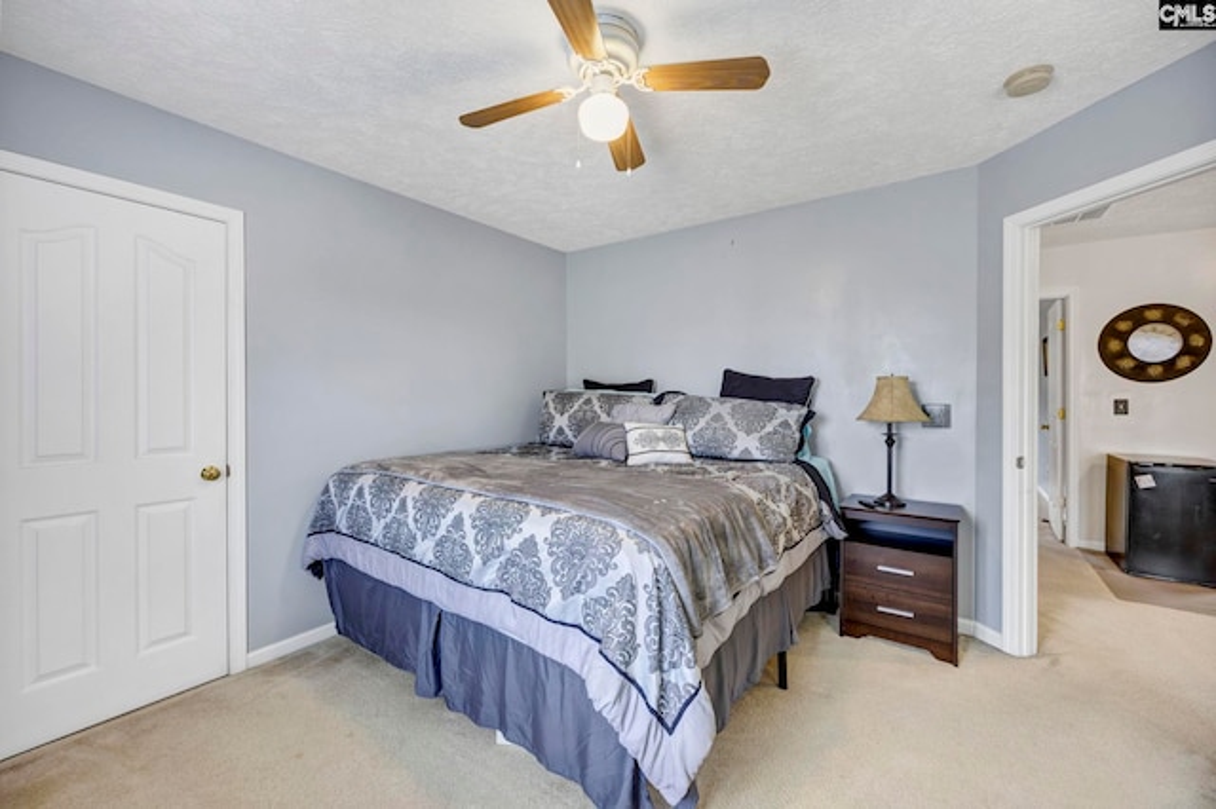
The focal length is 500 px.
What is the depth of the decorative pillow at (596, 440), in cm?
280.9
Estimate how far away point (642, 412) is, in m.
3.02
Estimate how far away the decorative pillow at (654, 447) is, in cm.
269.9
